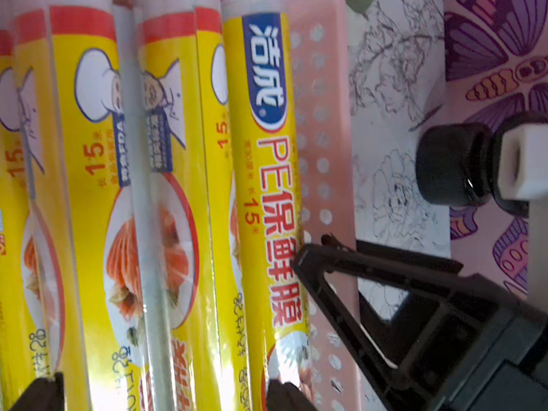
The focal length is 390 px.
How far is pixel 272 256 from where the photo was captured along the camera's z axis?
0.216 meters

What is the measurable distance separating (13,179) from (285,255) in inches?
5.48

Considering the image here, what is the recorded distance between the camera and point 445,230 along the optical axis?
1.885ft

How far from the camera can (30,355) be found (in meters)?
0.156

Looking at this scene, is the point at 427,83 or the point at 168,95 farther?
the point at 427,83

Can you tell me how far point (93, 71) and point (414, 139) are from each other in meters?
0.420

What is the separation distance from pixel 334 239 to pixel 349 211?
1.7cm

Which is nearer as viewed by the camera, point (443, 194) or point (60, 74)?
point (60, 74)

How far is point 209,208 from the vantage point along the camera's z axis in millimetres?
182

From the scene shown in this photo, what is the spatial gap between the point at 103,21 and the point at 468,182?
43.7cm

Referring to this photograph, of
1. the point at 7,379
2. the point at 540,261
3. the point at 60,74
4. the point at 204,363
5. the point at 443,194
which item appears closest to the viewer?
the point at 60,74

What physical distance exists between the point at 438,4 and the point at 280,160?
1.361ft

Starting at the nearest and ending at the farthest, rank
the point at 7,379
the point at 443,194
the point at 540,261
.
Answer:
the point at 7,379 → the point at 540,261 → the point at 443,194

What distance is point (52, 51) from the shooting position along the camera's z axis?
127mm

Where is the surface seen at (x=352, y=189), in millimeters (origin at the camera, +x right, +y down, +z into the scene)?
(40, -9, 237)

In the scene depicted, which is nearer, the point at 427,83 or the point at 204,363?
the point at 204,363

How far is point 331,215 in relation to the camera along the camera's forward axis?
0.794 feet

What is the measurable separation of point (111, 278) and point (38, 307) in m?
0.039

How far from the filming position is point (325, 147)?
9.44 inches

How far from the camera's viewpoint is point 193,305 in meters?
0.187

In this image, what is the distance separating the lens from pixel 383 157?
44.3cm

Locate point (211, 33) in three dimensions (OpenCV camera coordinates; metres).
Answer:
(-0.028, -0.073, 0.173)

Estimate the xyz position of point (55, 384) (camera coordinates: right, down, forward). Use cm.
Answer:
(-4.8, 3.8, 8.1)
